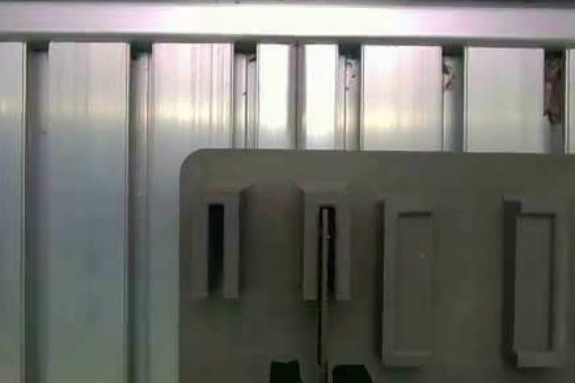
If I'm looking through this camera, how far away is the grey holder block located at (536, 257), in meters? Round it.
The distance from the camera to the grey holder block located at (536, 257) is 0.18 meters.
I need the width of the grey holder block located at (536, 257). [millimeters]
For the grey holder block located at (536, 257), the width is 21 millimeters.
